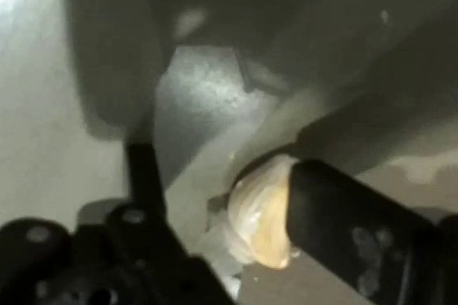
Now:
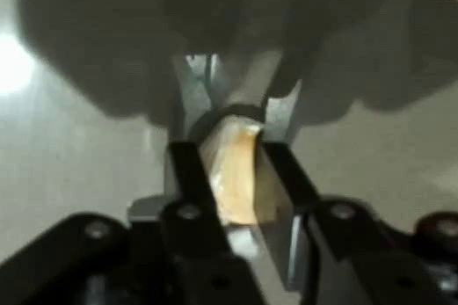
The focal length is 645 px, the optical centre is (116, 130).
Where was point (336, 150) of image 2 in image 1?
hidden
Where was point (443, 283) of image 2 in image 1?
on the gripper
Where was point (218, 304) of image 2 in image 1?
on the gripper
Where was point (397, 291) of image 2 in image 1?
on the gripper
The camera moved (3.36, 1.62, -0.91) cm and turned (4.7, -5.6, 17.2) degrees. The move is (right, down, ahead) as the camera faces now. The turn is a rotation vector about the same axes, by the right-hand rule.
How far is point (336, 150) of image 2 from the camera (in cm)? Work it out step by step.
Same point in image 1: hidden, so can't triangulate
Estimated depth ~ 18.3 cm
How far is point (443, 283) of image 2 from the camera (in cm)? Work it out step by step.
Same point in image 1: it moves with the camera, so can't triangulate
Estimated depth ~ 11.6 cm
